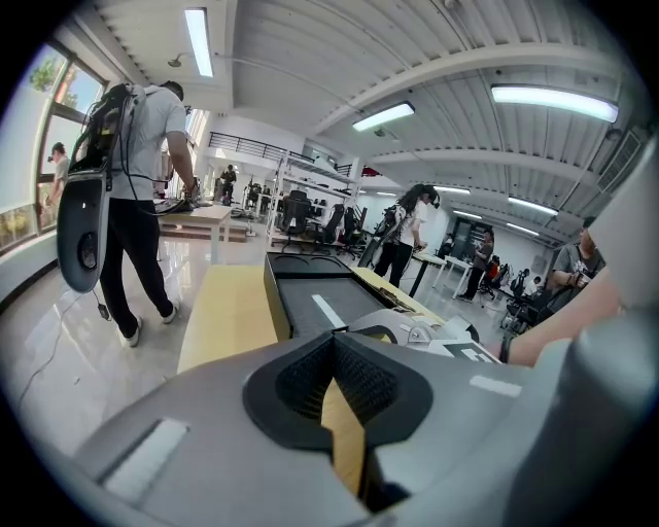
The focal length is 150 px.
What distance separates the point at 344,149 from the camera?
707.43 inches

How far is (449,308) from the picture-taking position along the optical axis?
1299.6cm

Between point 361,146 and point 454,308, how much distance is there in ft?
70.59

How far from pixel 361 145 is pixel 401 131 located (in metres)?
5.55

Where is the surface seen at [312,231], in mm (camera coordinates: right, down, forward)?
(-2147, -3342, 16154)

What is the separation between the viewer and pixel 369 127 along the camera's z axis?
11.36m

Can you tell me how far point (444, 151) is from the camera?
12787mm

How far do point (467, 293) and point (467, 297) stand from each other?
0.59 meters

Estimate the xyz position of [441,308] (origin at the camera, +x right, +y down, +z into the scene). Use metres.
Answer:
(10.284, 4.355, 12.697)

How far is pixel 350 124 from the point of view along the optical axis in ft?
42.32

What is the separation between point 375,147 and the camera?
16.31 metres

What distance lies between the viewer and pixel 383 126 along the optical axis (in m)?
12.02

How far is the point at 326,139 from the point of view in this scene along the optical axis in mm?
16325

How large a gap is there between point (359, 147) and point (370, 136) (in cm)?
286.1

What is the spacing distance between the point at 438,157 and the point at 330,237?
1549.5cm

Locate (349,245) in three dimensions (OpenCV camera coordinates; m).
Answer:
(1.990, -2.028, 18.232)

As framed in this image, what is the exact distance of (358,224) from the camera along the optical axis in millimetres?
18659
